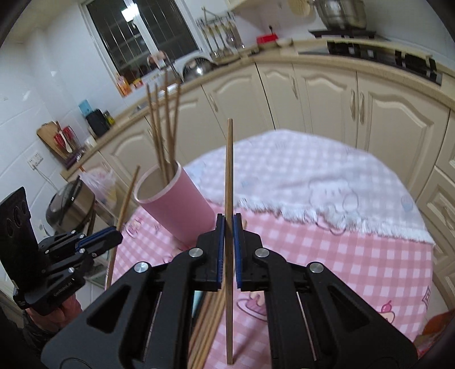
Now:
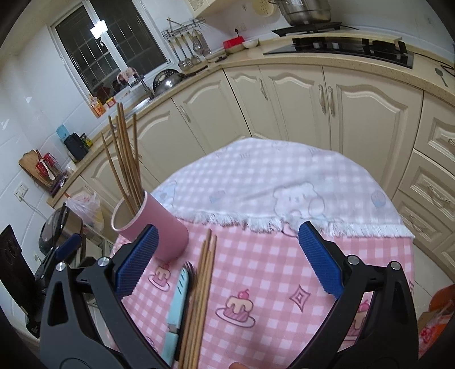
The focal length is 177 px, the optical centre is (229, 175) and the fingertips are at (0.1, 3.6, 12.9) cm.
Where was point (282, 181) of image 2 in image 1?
[318, 174]
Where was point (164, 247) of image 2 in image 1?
[187, 227]
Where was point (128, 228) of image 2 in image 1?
[155, 201]
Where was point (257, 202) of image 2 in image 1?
[292, 192]
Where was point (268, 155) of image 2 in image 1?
[304, 147]
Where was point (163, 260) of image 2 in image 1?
[183, 242]
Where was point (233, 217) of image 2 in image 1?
[267, 203]
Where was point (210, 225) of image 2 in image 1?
[241, 209]
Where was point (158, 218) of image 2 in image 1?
[188, 196]
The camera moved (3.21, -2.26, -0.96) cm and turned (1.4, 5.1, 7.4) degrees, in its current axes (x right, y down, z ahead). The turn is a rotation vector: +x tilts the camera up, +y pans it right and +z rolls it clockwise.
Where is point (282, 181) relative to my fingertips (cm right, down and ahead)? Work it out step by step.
Match in image 1: (318, 174)
Lens distortion: too large to triangulate
Estimated depth ≈ 28.3 cm
Right of the camera ≈ 8.9 cm
Down from the camera ≈ 1.1 cm
Offset = (right, down, depth) - fingertips = (8.9, 1.1, 28.3) - (0.1, 3.6, 12.9) = (8.8, -2.5, 15.4) cm
Would closing now pinch that exact spot? no
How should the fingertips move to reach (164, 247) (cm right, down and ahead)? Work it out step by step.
Match in image 1: (187, 227)
Lens distortion: too large to triangulate
Estimated depth ≈ 24.2 cm
Right of the camera ≈ -10.0 cm
Down from the camera ≈ 11.2 cm
Offset = (right, down, depth) - fingertips = (-10.0, 11.2, 24.2) - (0.1, 3.6, 12.9) = (-10.1, 7.6, 11.3) cm
Would closing now pinch that exact spot? no
